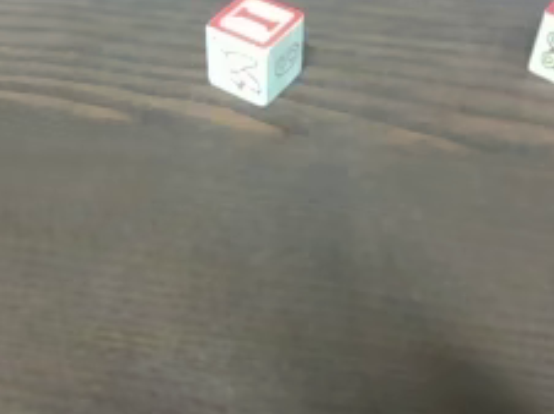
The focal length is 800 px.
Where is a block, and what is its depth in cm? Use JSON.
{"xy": [256, 35], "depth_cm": 31.4}
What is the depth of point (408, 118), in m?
0.324
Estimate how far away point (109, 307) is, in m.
0.264
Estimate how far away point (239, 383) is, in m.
0.244
